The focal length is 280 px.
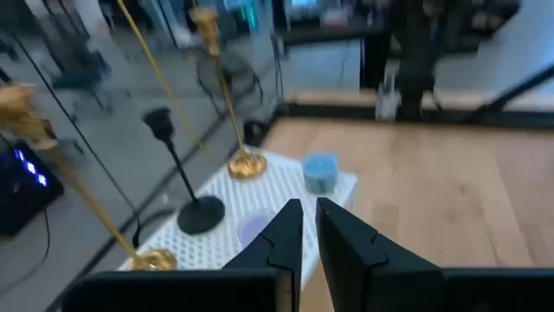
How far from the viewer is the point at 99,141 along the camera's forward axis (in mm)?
2696

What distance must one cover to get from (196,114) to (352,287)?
290.3 centimetres

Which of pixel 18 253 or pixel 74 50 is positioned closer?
pixel 18 253

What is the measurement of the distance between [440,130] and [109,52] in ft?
19.029

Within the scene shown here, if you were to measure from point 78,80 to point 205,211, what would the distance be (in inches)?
139.52

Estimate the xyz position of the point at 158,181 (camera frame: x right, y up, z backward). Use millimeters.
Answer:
(-892, -169, -2069)

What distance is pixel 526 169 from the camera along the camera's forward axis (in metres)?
0.549

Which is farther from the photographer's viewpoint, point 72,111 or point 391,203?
point 72,111

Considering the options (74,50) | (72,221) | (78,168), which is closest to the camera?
(72,221)

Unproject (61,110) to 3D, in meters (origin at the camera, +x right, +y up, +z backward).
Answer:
(-2.615, 0.580, -3.333)

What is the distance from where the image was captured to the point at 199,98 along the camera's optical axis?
3.121 m

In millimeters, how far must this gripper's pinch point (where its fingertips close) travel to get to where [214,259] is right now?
267

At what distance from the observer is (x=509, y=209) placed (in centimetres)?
48.6

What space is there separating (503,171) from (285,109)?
551 mm

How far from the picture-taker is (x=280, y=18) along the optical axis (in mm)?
1035

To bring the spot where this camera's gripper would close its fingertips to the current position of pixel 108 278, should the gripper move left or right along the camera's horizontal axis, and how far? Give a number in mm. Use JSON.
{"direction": "left", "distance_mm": 32}

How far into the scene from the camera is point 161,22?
4.150 meters

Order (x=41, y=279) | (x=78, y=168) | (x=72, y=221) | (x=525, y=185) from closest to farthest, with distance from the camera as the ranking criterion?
(x=525, y=185)
(x=41, y=279)
(x=72, y=221)
(x=78, y=168)

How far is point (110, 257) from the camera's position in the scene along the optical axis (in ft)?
5.226

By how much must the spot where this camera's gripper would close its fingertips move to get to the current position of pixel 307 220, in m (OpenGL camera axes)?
(0.027, -0.061, -0.254)

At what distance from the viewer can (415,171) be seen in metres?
0.592

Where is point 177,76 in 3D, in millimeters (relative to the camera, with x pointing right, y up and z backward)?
(-1369, 1096, -3736)

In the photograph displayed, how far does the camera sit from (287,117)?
838 mm

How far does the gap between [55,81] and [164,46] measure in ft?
5.718

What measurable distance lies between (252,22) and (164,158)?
2993mm

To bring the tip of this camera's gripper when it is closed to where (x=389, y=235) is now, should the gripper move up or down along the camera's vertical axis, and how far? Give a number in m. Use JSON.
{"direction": "down", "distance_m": 0.114}

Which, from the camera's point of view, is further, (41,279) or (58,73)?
(58,73)
